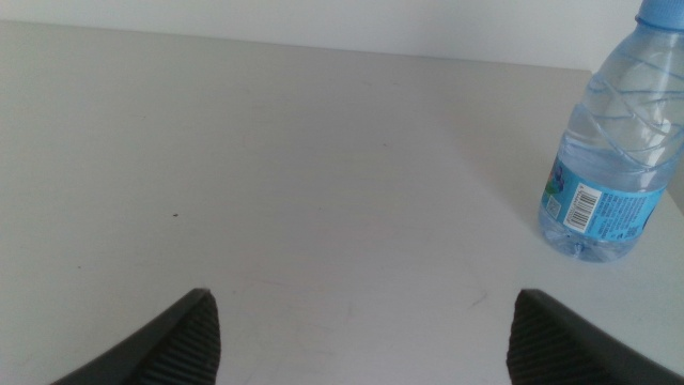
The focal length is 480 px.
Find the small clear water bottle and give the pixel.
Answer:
(613, 150)

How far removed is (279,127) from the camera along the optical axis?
45.9 cm

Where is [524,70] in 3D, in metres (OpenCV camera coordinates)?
(0.220, -0.148, 0.587)

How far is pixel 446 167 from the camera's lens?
0.419 meters

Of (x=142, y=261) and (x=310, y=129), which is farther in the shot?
(x=310, y=129)

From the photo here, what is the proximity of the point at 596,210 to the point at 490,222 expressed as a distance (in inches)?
3.14

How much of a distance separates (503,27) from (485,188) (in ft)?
0.876

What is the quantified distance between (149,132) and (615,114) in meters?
0.373

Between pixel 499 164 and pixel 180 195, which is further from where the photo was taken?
pixel 499 164

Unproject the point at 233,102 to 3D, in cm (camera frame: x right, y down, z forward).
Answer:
(-11.1, -9.2, 49.6)

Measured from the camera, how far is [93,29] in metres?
0.638

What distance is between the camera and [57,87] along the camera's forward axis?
0.506 metres

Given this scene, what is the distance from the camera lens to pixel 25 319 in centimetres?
27.9

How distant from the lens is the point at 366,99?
1.680ft

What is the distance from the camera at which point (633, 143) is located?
276 millimetres

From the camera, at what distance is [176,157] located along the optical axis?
16.31 inches

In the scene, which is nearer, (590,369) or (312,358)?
(590,369)

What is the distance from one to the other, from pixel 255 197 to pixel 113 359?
296 mm
